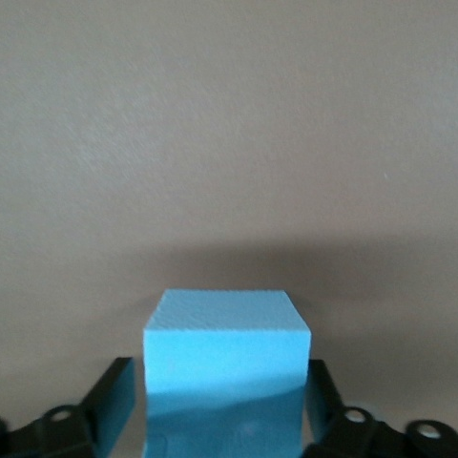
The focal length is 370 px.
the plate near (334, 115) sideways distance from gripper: Plate not visible.
light blue block (x, y): (224, 372)
